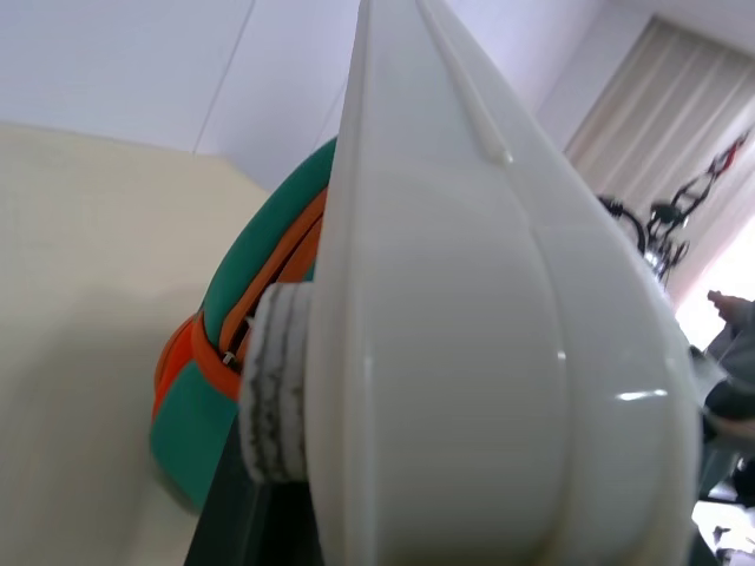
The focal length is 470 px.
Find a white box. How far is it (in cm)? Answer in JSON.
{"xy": [472, 354], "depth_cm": 5.8}
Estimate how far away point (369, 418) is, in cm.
5.6
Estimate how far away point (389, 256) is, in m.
0.065
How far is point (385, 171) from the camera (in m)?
0.076
